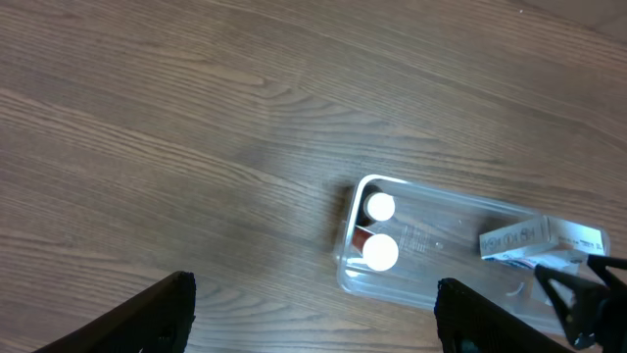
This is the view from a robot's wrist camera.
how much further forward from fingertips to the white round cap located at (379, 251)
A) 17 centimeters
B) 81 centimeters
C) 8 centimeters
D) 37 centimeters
A
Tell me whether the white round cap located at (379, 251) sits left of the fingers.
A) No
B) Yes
A
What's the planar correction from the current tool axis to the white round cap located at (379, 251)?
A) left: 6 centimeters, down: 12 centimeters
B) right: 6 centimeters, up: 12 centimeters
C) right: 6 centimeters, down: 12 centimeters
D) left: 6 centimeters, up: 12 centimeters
C
